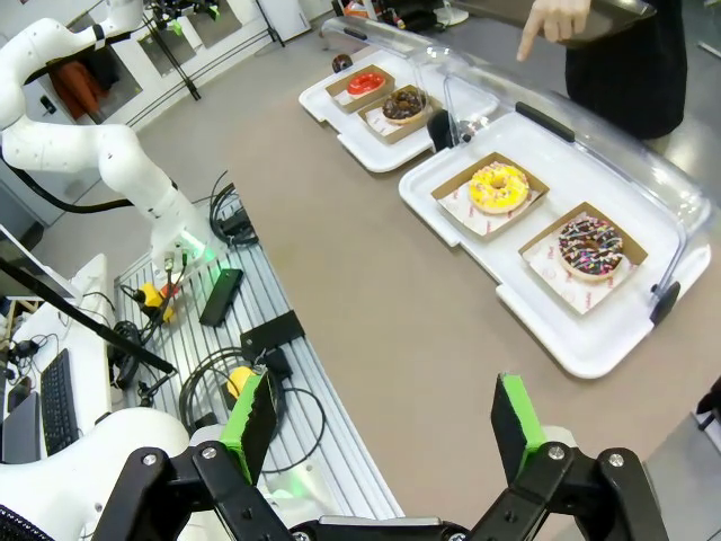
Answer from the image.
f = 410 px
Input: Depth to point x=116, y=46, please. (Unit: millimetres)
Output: Around 3079 millimetres.
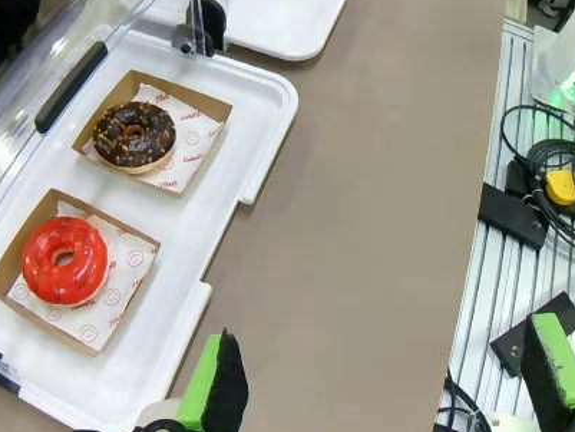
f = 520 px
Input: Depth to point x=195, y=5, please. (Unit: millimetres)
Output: Around 572 millimetres.
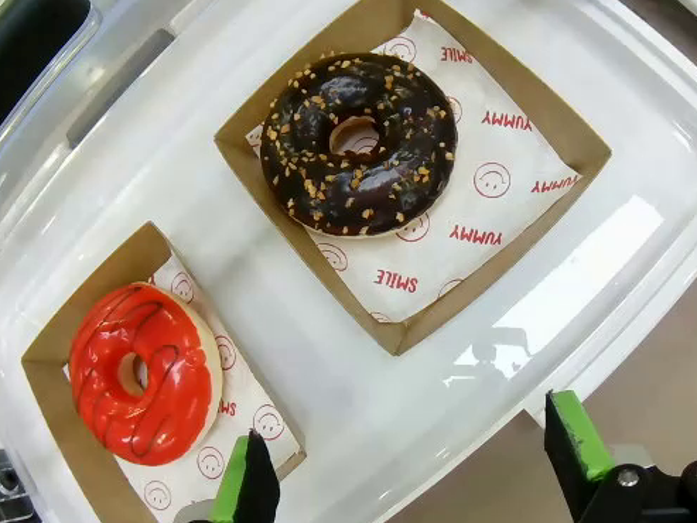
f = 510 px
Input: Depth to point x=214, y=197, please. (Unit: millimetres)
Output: Around 268 millimetres.
